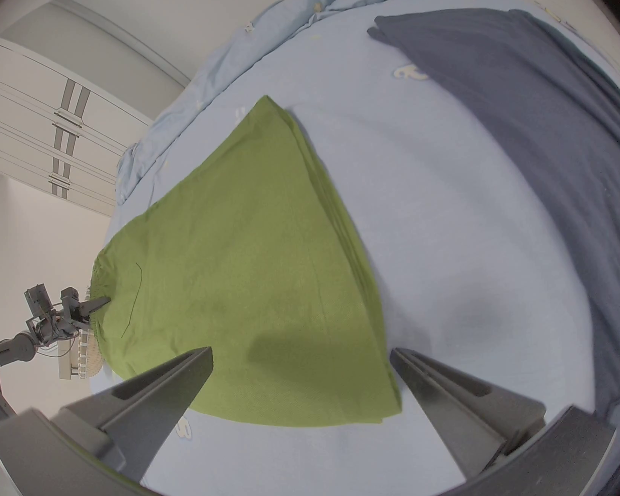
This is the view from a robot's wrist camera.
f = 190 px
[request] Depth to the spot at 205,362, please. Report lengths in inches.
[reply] Approximately 3.1 inches
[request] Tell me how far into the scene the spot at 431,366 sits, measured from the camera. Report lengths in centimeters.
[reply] Approximately 6.4 centimeters
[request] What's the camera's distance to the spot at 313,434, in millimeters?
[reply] Approximately 85 millimeters
